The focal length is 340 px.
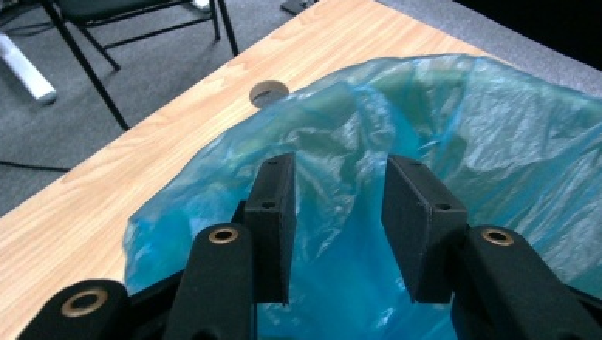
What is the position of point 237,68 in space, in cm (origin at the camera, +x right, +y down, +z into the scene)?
(-8.3, -13.3, 44.3)

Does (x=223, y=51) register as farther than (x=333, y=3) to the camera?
Yes

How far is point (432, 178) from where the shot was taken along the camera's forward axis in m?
0.088

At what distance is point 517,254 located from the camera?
6.3 cm

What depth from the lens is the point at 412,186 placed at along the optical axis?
0.279 feet

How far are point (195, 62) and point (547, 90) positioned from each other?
137.4 cm

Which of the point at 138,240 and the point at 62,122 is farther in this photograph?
the point at 62,122

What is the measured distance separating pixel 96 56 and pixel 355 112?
158.3 cm

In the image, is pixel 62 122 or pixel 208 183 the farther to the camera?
pixel 62 122

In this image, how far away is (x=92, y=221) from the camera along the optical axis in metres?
0.332

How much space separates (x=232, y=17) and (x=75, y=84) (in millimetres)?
697

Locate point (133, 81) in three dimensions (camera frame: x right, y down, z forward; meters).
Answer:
(-0.642, -0.342, 1.297)

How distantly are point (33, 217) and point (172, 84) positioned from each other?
104.1 cm

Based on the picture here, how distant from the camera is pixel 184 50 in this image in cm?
138.4

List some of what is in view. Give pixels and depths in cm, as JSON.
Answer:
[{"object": "bag", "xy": [483, 141], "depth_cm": 13.7}]

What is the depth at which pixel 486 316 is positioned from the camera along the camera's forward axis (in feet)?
0.197

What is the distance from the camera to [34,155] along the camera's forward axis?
1.134 metres

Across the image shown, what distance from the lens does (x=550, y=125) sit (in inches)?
5.32
